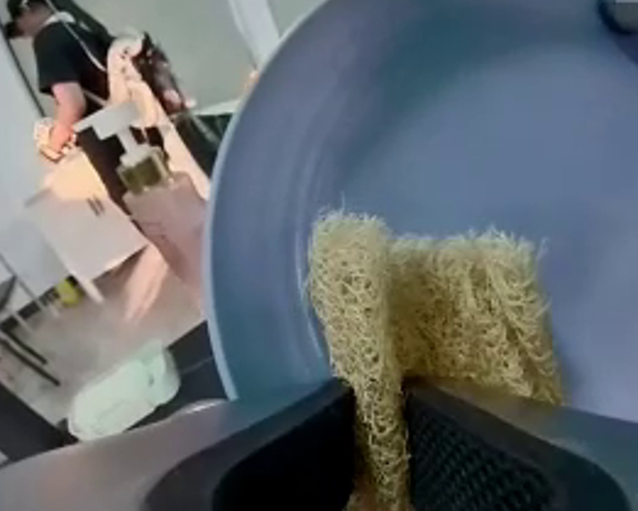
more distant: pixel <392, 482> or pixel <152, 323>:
pixel <152, 323>
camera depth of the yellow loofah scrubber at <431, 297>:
7.4 cm
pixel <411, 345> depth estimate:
7.7 cm
